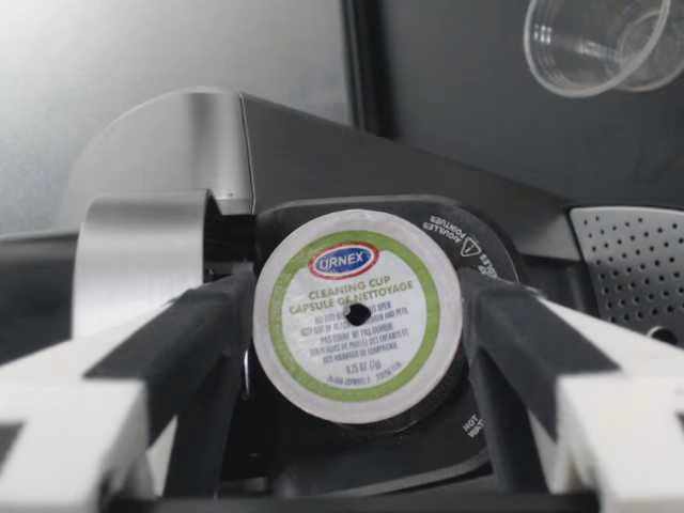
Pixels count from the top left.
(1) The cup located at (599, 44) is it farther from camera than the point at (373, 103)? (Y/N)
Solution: N
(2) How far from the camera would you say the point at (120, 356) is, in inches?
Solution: 3.0
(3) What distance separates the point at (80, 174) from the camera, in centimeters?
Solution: 34.7
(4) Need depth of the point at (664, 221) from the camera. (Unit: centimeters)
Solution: 38.4
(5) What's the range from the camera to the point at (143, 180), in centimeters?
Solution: 30.5
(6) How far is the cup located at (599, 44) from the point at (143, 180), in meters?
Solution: 0.303
